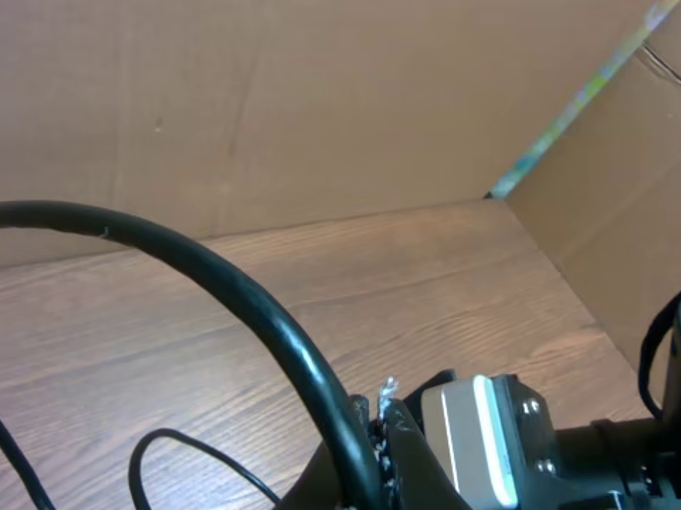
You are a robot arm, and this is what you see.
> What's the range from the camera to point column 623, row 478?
Depth: 181 millimeters.
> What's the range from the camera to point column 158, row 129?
Depth: 566 millimeters.
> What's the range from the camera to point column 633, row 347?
Depth: 932 millimeters.
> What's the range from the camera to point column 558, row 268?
Depth: 1059 millimeters.
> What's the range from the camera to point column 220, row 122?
Depth: 596 millimeters.
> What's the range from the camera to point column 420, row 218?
Depth: 993 millimeters.
